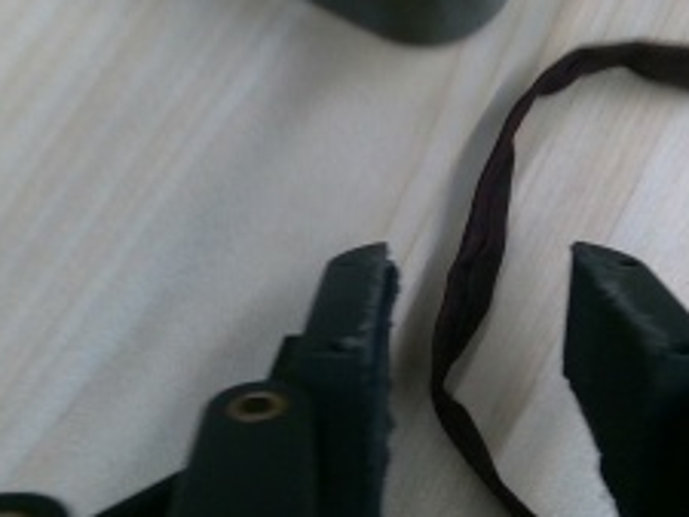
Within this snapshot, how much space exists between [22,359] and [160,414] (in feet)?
0.09

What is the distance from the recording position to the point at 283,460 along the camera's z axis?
0.06m

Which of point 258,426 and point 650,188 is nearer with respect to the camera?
point 258,426

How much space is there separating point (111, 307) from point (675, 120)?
11.2 centimetres

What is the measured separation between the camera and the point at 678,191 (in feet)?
0.39

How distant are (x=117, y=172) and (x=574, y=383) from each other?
0.09 metres

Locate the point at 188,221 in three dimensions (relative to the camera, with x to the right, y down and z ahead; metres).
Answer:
(-0.029, -0.007, 0.128)

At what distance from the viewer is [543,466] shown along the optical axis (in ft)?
0.38

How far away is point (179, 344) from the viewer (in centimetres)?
12.5

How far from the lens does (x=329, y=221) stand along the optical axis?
0.13m

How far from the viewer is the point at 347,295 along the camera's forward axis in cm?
8.4

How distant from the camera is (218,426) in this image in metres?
0.07

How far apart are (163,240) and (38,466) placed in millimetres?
46

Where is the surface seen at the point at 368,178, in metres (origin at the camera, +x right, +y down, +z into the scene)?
(0.005, -0.015, 0.126)

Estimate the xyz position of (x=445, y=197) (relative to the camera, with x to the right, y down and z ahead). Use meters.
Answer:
(0.019, -0.012, 0.124)

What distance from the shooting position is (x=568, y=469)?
115mm

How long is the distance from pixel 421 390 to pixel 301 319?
1.00 inches

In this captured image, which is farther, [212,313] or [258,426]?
[212,313]

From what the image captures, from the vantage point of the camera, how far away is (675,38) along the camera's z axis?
124mm

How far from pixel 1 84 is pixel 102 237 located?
37 millimetres

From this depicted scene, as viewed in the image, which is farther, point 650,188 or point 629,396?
point 650,188
